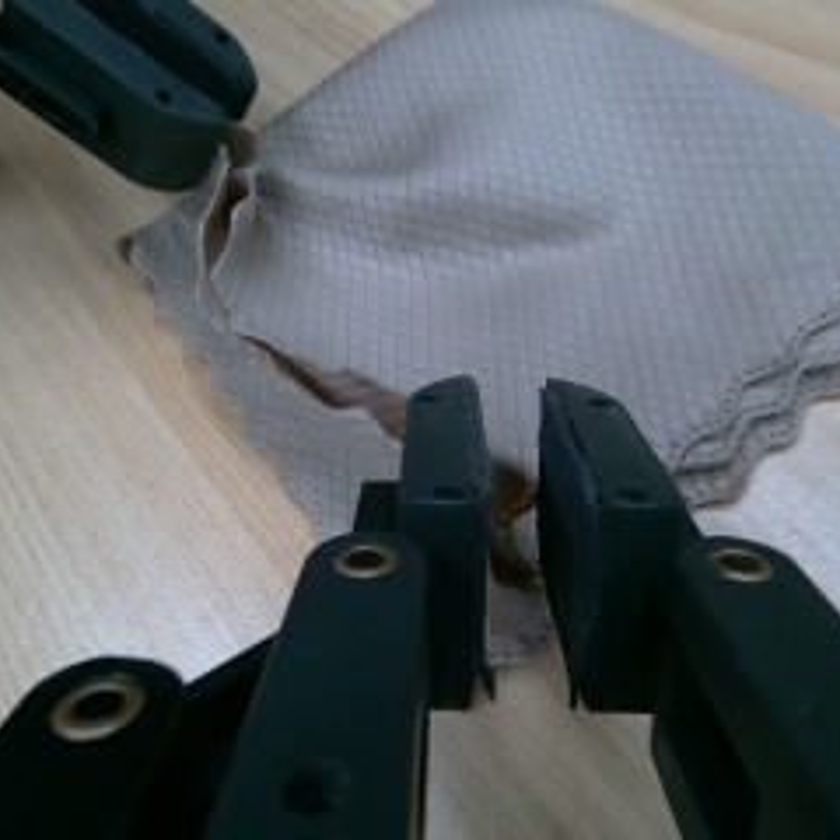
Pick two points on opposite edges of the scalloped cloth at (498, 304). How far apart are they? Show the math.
Real size ≈ 12.6 cm
Endpoints: (282, 473), (770, 92)
Apparent size = √((770 − 282)² + (473 − 92)²) = 619 px
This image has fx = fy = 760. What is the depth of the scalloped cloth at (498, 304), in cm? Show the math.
Depth = focal length × real size ÷ apparent size = 760 × 12.6 ÷ 619 = 15.5 cm
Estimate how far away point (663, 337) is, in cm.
14.1
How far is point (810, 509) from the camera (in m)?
0.120
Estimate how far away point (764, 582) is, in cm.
6.5
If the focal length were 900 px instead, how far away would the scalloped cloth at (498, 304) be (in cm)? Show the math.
Depth = focal length × real size ÷ apparent size = 900 × 12.6 ÷ 619 = 18.3 cm
